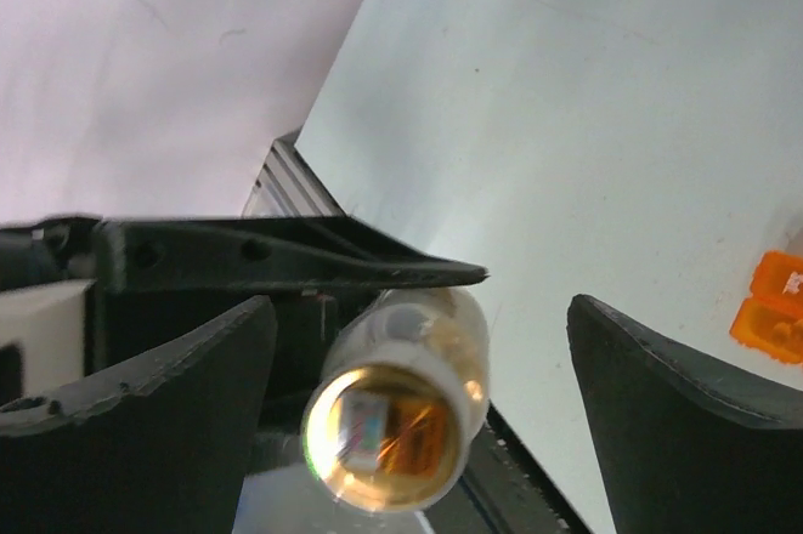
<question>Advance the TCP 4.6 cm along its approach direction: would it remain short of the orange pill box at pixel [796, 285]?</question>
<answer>Yes.</answer>
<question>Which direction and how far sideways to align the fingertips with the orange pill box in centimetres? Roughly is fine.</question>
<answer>Right 21 cm.</answer>
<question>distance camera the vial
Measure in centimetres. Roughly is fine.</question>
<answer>12 cm.</answer>
